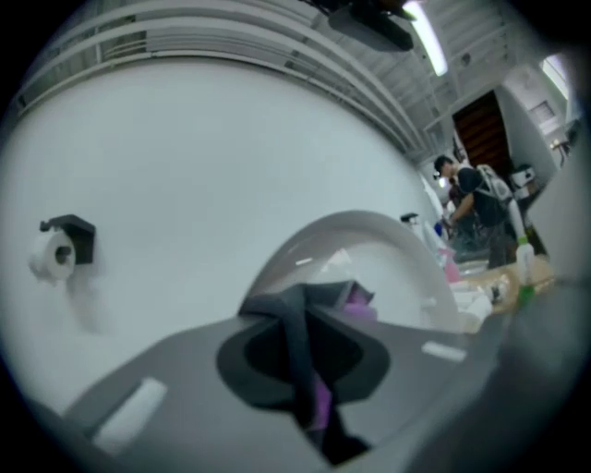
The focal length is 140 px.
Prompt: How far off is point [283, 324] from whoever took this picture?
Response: Around 0.089 m

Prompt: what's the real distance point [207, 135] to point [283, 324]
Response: Around 0.489 m

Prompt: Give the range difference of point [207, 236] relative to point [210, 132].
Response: Around -0.052 m

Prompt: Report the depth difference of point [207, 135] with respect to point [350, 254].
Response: Around 0.154 m

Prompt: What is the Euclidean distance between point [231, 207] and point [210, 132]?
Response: Around 0.263 m

